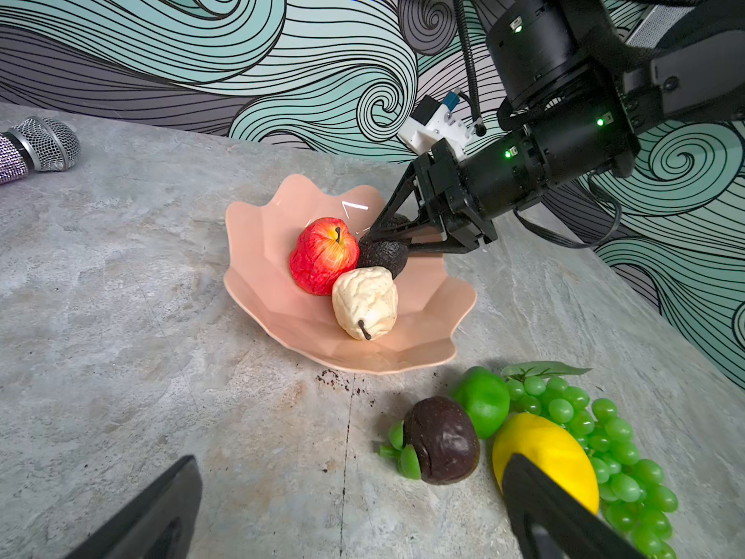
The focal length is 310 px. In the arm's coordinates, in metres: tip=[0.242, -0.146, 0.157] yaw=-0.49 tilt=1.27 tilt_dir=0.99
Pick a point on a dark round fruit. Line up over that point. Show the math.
Dark round fruit: at (440, 432)
Where the gripper would land: (277, 552)
Gap right in the image ≈ 0.098 m
Gap up in the image ≈ 0.060 m
Image right, in the arm's axes = (cos(yaw), sin(yaw)) = (cos(-0.49), sin(-0.49)) = (0.882, -0.471)
Image up, in the arm's axes = (-sin(yaw), cos(yaw)) = (0.471, 0.882)
Move = gap right · image right + gap up · image up = 0.098 · (0.882, -0.471) + 0.060 · (0.471, 0.882) = (0.115, 0.007) m
New position = tip + move = (0.242, -0.146) + (0.115, 0.007) = (0.357, -0.139) m
Length of the move = √(0.115² + 0.007²) = 0.115 m
Lined up before the move (within 0.02 m)? 0.115 ≥ 0.02, so no
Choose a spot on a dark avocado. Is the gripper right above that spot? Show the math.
Dark avocado: at (378, 253)
Where the gripper would land: (277, 552)
Gap right in the image ≈ 0.059 m
Gap up in the image ≈ 0.223 m
Image right, in the arm's axes = (cos(yaw), sin(yaw)) = (cos(-0.49), sin(-0.49)) = (0.882, -0.471)
Image up, in the arm's axes = (-sin(yaw), cos(yaw)) = (0.471, 0.882)
Move = gap right · image right + gap up · image up = 0.059 · (0.882, -0.471) + 0.223 · (0.471, 0.882) = (0.157, 0.169) m
New position = tip + move = (0.242, -0.146) + (0.157, 0.169) = (0.399, 0.023) m
Length of the move = √(0.157² + 0.169²) = 0.231 m
Lined up (within 0.02 m)? 0.231 ≥ 0.02, so no
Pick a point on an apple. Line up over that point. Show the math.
Apple: at (325, 253)
Where the gripper would land: (277, 552)
Gap right in the image ≈ 0.004 m
Gap up in the image ≈ 0.203 m
Image right, in the arm's axes = (cos(yaw), sin(yaw)) = (cos(-0.49), sin(-0.49)) = (0.882, -0.471)
Image up, in the arm's axes = (-sin(yaw), cos(yaw)) = (0.471, 0.882)
Move = gap right · image right + gap up · image up = 0.004 · (0.882, -0.471) + 0.203 · (0.471, 0.882) = (0.099, 0.177) m
New position = tip + move = (0.242, -0.146) + (0.099, 0.177) = (0.341, 0.031) m
Length of the move = √(0.099² + 0.177²) = 0.203 m
Lined up before the move (within 0.02 m)? 0.203 ≥ 0.02, so no
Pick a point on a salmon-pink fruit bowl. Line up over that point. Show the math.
Salmon-pink fruit bowl: at (437, 297)
Where the gripper would land: (277, 552)
Gap right in the image ≈ 0.136 m
Gap up in the image ≈ 0.205 m
Image right, in the arm's axes = (cos(yaw), sin(yaw)) = (cos(-0.49), sin(-0.49)) = (0.882, -0.471)
Image up, in the arm's axes = (-sin(yaw), cos(yaw)) = (0.471, 0.882)
Move = gap right · image right + gap up · image up = 0.136 · (0.882, -0.471) + 0.205 · (0.471, 0.882) = (0.217, 0.117) m
New position = tip + move = (0.242, -0.146) + (0.217, 0.117) = (0.459, -0.029) m
Length of the move = √(0.217² + 0.117²) = 0.247 m
Lined up before the move (within 0.02 m)? 0.247 ≥ 0.02, so no
